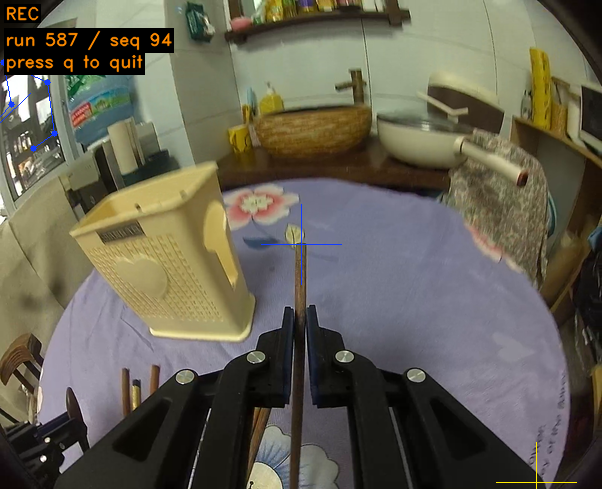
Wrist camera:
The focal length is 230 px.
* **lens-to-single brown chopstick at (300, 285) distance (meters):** 0.13
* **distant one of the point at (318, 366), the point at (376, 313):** point at (376, 313)
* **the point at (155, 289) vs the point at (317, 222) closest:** point at (155, 289)
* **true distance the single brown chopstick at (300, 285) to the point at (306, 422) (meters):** 0.11
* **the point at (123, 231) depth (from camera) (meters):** 0.13
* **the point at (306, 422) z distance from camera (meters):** 0.15
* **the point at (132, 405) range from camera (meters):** 0.15
